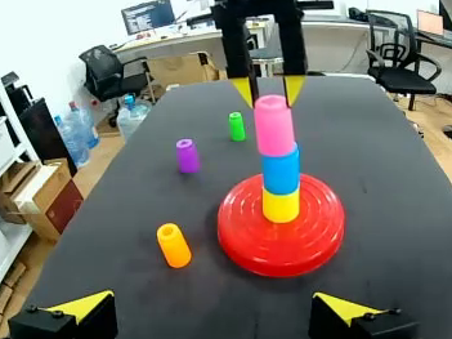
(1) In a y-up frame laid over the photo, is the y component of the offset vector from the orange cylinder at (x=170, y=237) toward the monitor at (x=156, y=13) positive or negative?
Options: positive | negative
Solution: positive
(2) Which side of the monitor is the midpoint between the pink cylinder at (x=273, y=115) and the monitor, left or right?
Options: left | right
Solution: right
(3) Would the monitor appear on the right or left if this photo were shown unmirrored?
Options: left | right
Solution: left
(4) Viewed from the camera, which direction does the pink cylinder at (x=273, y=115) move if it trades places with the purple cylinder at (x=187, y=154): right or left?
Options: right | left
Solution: left
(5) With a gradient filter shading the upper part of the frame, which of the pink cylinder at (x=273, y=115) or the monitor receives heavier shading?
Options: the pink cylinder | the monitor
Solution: the monitor
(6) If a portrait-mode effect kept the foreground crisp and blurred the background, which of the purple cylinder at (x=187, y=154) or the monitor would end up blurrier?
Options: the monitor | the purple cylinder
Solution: the monitor
